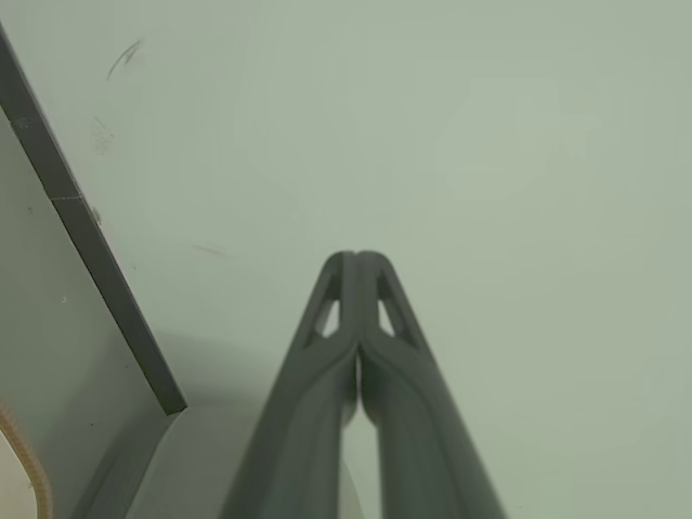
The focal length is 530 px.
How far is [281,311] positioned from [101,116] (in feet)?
1.097

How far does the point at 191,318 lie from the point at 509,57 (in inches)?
21.76

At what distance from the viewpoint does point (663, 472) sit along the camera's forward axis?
82.7 cm

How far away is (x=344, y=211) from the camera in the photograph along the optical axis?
623 mm

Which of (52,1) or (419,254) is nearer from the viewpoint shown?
(52,1)

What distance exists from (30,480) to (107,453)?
33.7 centimetres

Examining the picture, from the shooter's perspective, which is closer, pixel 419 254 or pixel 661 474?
pixel 419 254

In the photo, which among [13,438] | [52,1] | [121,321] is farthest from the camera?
[121,321]

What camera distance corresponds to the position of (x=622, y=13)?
0.442 m

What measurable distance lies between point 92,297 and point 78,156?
21.4 cm

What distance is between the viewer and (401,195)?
0.597 m

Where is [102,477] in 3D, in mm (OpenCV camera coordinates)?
(-326, 289, 754)

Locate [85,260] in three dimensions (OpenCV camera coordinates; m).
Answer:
(-0.351, 0.000, 0.729)

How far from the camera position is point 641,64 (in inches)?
18.39

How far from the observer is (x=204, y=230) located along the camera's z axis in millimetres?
673

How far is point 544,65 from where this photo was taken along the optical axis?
48.3 centimetres

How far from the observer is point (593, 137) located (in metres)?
0.519

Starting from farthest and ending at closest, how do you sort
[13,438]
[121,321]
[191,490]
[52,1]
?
[121,321] → [191,490] → [52,1] → [13,438]

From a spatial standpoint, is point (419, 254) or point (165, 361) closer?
point (419, 254)

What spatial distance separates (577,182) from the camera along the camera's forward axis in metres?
0.556

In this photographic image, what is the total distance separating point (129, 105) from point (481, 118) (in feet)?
1.249

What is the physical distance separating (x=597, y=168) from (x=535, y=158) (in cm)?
6.5

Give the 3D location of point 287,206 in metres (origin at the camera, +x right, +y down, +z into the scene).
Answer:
(-0.069, -0.064, 0.629)
